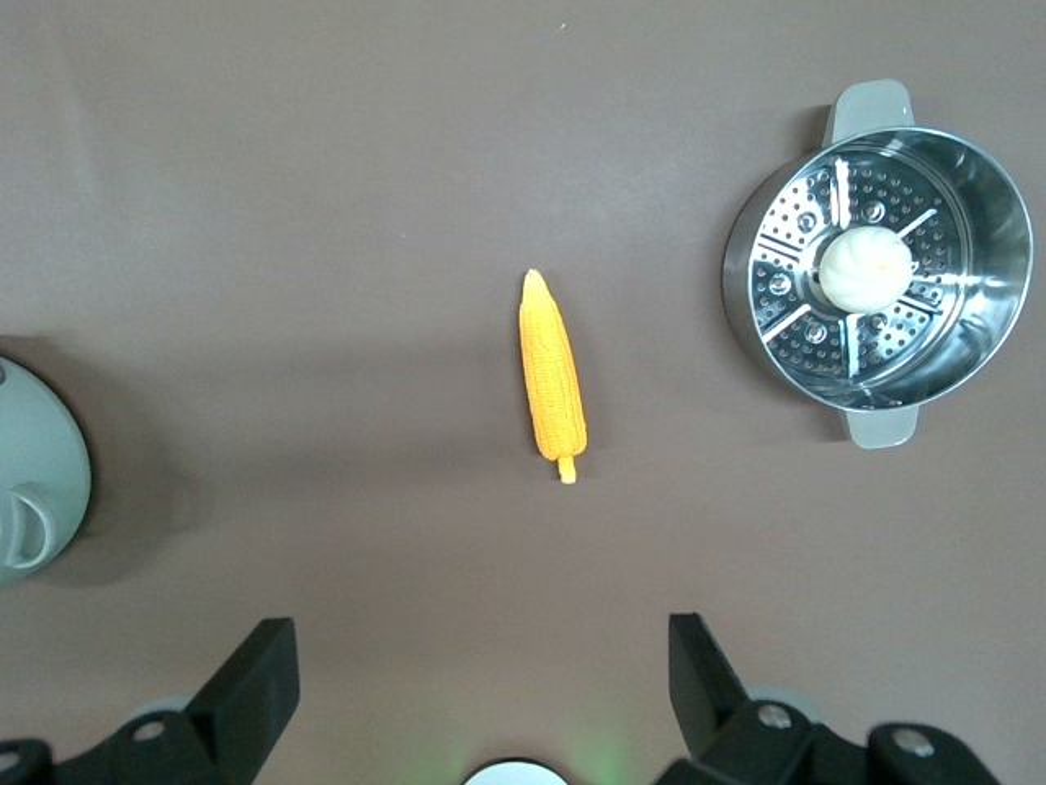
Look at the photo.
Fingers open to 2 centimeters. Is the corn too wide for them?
yes
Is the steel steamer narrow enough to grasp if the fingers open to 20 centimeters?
no
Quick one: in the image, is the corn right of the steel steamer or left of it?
left
